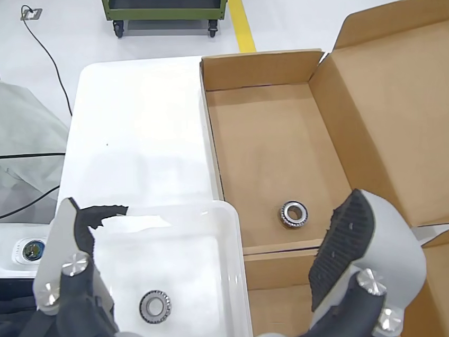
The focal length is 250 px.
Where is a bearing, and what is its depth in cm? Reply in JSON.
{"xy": [154, 307], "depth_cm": 30.0}
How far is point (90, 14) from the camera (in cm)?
140.9
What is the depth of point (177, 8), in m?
1.28
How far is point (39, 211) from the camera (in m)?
0.89
